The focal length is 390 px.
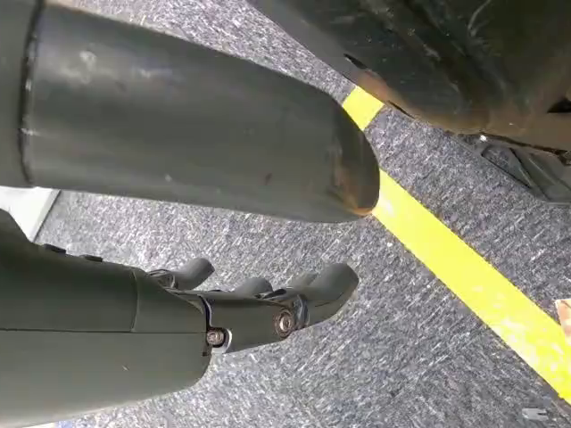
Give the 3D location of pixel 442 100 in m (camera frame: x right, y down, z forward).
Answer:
(0.031, -0.023, 0.081)

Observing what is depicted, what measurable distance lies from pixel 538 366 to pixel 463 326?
0.309ft

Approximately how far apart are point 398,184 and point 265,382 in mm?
447

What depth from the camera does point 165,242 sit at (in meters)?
0.905

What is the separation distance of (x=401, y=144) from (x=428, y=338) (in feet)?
0.980

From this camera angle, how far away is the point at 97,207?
41.85 inches

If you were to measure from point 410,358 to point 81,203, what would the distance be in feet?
3.221

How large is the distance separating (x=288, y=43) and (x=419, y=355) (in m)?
0.599

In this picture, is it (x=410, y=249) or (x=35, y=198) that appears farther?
(x=35, y=198)

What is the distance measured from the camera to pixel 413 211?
24.09 inches

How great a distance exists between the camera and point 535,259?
52.9 centimetres

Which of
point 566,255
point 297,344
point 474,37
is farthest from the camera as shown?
point 297,344

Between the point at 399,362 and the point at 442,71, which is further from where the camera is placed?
the point at 399,362

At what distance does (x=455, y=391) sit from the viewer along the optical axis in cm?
57.0

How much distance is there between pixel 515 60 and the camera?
0.067 metres

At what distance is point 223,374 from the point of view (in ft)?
2.616

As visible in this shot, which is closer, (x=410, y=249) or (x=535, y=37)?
(x=535, y=37)

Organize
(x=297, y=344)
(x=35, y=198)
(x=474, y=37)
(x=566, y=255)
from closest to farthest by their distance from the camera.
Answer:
(x=474, y=37), (x=566, y=255), (x=297, y=344), (x=35, y=198)

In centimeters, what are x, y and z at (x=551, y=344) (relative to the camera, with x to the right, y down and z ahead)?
(33.7, 16.7, 51.7)

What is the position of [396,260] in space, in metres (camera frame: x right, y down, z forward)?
(0.172, 0.074, 0.622)

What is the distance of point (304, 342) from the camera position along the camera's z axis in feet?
2.299

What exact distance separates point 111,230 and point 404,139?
0.797 metres

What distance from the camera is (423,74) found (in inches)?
2.94
